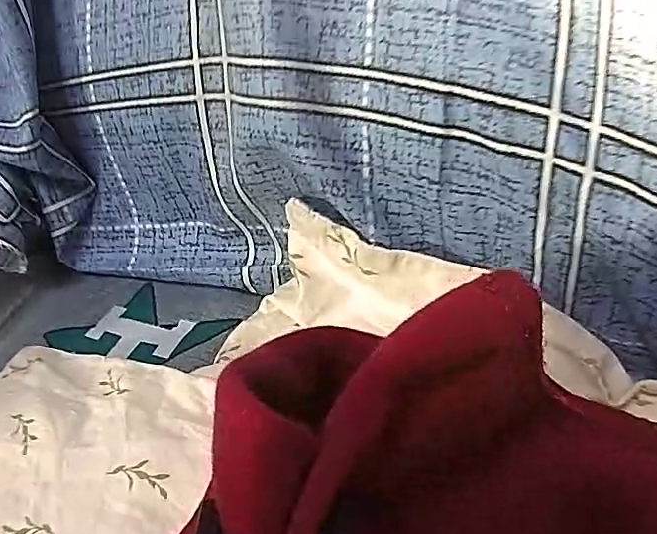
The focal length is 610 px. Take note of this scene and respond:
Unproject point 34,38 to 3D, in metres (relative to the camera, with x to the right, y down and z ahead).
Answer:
(-0.151, -0.128, 0.284)

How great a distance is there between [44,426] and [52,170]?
0.445ft

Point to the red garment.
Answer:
[451, 455]

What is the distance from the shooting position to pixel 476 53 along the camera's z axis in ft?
0.647

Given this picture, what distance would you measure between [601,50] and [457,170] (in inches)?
2.74

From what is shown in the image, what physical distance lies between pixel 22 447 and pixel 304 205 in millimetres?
160

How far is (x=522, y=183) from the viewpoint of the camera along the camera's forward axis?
0.208 meters

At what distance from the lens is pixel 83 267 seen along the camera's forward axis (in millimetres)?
331

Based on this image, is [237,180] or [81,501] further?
[237,180]

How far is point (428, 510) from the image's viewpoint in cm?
13.6

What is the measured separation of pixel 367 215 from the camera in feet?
0.793

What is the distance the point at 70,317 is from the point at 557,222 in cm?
24.3

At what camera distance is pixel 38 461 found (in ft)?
0.733

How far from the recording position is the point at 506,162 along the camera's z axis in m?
0.207

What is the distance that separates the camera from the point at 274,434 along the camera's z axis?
0.321 feet

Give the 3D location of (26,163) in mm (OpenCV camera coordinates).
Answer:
(-153, -57, 284)

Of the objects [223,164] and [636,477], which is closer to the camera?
[636,477]

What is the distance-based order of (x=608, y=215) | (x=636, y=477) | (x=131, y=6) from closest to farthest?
(x=636, y=477) → (x=608, y=215) → (x=131, y=6)
